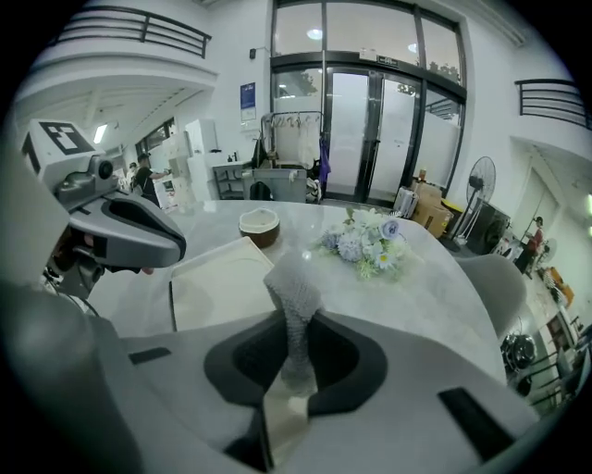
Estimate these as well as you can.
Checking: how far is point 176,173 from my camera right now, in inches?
88 in
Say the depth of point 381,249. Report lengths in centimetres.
23 cm
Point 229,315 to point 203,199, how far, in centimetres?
309 cm
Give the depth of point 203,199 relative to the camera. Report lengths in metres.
2.43 m
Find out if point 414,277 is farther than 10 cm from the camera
yes
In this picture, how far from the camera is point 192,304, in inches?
5 in
